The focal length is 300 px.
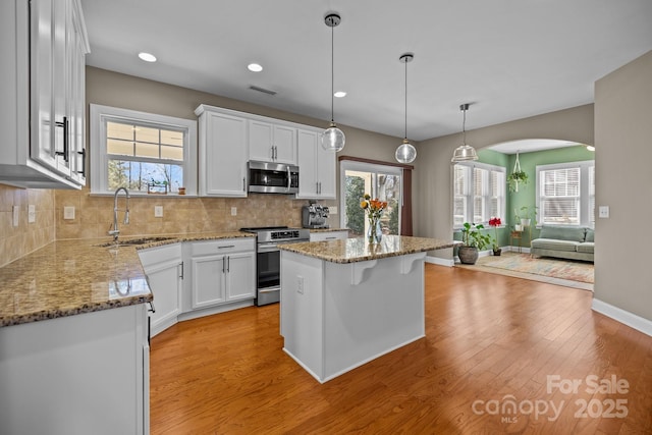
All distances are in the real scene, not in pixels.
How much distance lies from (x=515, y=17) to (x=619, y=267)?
9.30 feet

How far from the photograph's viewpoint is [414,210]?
6.68m

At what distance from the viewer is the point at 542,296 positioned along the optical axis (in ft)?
13.2

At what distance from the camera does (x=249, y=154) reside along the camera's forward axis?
12.7 ft

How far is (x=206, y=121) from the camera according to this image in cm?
355

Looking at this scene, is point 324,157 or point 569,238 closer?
point 324,157

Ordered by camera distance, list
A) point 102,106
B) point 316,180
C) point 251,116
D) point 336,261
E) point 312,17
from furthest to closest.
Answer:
point 316,180 → point 251,116 → point 102,106 → point 312,17 → point 336,261

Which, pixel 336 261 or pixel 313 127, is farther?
pixel 313 127

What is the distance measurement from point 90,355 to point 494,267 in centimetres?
649

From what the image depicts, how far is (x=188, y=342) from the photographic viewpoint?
2697 millimetres

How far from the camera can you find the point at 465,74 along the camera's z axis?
342cm

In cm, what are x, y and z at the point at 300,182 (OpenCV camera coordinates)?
(-38, -51, 438)

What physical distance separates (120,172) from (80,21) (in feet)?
5.98

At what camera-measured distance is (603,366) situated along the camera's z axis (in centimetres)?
228

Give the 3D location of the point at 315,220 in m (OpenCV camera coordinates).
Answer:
(-0.17, 0.05, 4.61)

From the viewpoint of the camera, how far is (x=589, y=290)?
426cm

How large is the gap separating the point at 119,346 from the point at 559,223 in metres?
9.14

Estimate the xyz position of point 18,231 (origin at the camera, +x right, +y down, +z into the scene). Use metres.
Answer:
(-1.91, 0.09, 1.85)

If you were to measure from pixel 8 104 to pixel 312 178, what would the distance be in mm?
3669

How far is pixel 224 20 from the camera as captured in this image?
96.3 inches

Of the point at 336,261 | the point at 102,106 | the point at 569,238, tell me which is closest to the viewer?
the point at 336,261

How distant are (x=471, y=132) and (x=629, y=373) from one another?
4498 millimetres
